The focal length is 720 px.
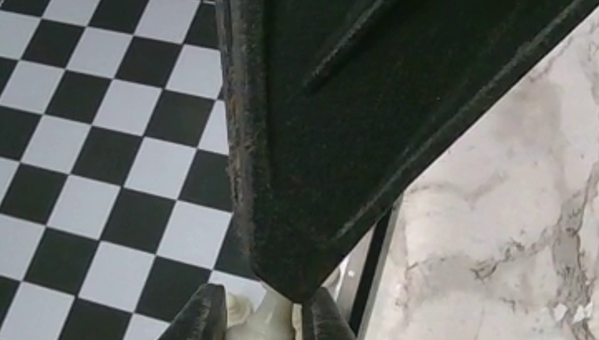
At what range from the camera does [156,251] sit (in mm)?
368

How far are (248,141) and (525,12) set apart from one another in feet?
0.161

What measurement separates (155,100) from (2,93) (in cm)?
9.4

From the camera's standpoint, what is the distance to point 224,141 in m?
0.392

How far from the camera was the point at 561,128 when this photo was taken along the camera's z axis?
39.0 centimetres

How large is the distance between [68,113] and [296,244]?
32.3cm

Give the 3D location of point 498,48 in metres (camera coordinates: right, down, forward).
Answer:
(0.032, -0.019, 0.117)

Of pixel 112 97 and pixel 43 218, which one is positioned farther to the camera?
pixel 112 97

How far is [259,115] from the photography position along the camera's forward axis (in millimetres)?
114

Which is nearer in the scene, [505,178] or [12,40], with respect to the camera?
[505,178]

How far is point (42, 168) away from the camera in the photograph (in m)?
0.398

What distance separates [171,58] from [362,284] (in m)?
0.175

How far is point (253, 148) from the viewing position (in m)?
0.116

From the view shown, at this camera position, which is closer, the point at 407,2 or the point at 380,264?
the point at 407,2

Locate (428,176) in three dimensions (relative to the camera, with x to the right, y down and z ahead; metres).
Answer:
(0.069, 0.004, 0.387)

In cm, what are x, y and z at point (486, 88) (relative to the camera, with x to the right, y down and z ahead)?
(3.0, -1.3, 11.6)

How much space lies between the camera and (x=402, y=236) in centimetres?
37.4

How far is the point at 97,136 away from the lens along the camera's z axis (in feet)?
1.322

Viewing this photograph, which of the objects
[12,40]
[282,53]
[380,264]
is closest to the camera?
[282,53]

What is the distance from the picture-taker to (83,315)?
0.357 meters

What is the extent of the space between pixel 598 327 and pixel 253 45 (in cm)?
29.1

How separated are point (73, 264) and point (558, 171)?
259mm

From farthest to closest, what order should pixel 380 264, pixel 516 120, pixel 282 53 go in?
pixel 516 120
pixel 380 264
pixel 282 53
